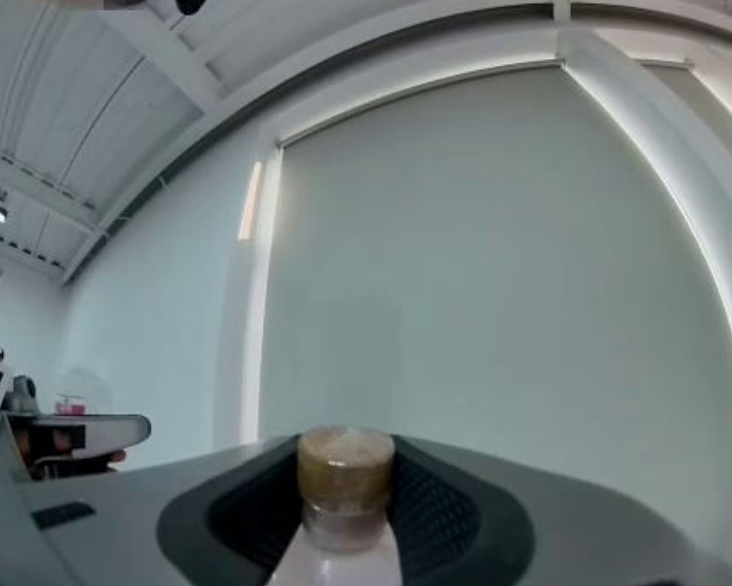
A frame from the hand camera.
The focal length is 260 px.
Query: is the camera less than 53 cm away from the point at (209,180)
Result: no
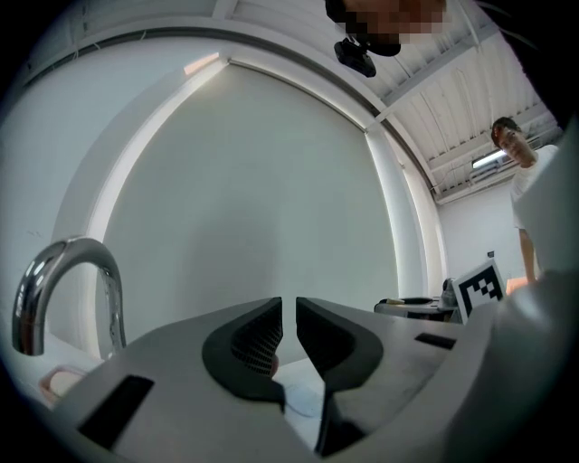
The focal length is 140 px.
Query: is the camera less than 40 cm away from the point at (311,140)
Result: no
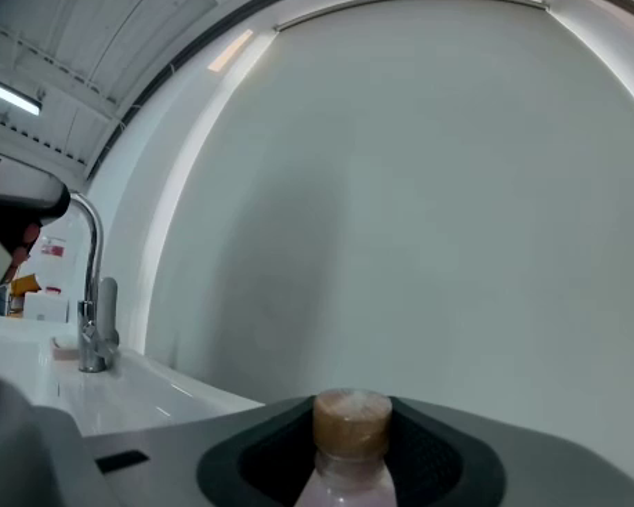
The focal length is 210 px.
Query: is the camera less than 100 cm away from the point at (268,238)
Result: yes
